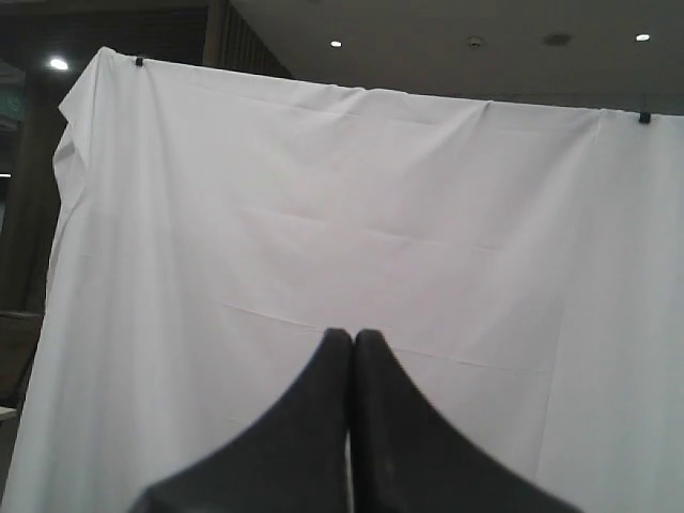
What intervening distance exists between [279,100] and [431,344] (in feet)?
2.267

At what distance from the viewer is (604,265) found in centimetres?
111.2

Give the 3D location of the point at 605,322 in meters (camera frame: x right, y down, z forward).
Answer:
(0.547, 0.180, 1.099)

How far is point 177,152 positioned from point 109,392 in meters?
0.614

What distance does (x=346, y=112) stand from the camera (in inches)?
50.03

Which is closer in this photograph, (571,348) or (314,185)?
(571,348)

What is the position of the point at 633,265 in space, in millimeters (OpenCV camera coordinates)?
(605, 63, 1101)

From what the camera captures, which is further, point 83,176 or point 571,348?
point 83,176

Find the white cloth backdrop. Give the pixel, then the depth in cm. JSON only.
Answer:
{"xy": [320, 214], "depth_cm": 125.4}

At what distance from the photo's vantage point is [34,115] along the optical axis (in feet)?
13.288

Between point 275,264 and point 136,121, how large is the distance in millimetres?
517

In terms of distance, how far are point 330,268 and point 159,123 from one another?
581mm

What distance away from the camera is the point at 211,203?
51.33 inches

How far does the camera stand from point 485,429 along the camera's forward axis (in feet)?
3.691

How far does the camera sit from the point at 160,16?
12.613 ft

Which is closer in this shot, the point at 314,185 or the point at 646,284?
the point at 646,284

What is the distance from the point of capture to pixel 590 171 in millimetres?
1139

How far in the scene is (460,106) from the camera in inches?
47.87
